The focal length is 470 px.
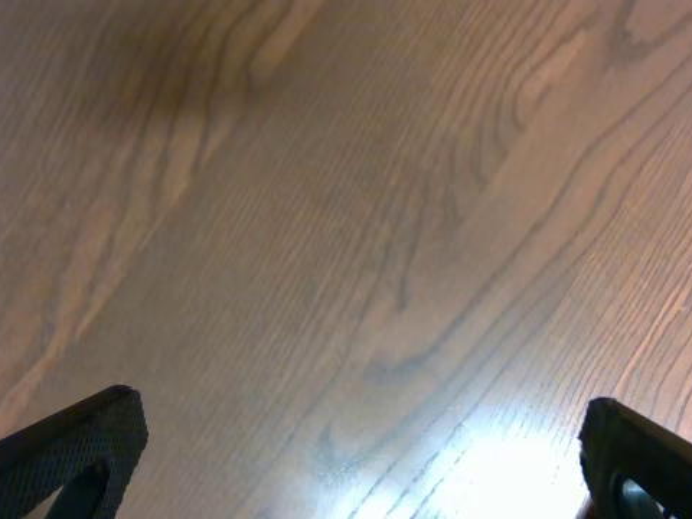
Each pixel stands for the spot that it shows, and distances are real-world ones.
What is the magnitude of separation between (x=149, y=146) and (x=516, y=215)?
0.906 feet

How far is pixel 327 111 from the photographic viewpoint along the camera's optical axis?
13.65 inches

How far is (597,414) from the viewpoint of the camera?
0.09 m

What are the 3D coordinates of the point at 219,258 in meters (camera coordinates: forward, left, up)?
(0.339, 0.091, 0.001)

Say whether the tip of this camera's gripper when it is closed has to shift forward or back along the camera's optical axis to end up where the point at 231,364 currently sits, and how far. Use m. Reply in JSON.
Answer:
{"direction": "forward", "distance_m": 0.243}

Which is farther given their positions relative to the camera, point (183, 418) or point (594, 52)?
point (594, 52)

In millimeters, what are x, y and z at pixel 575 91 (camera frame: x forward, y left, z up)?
(357, -179, 131)

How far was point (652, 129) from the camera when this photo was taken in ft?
1.18

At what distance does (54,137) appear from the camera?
13.24 inches

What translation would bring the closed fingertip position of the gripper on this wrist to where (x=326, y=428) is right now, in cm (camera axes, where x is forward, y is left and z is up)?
(24.5, 1.6, -8.8)

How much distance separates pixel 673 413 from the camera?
353 mm

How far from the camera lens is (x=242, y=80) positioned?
0.34 metres

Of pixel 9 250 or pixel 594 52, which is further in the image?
pixel 594 52

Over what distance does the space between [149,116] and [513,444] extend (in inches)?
14.23

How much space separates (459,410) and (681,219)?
23.0 centimetres

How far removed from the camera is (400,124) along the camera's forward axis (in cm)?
34.9

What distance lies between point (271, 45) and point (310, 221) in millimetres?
134

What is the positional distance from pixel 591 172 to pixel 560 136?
3.7 centimetres

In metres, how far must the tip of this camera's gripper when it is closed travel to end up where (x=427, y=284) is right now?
0.26

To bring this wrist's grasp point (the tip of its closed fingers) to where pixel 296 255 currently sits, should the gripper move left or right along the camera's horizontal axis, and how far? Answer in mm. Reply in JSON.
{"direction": "left", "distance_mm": 38}

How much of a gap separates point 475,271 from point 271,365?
16.5cm

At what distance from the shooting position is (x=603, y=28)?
360 mm

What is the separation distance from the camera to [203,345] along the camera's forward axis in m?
0.34

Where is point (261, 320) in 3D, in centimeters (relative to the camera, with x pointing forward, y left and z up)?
(34.0, 6.1, -4.4)
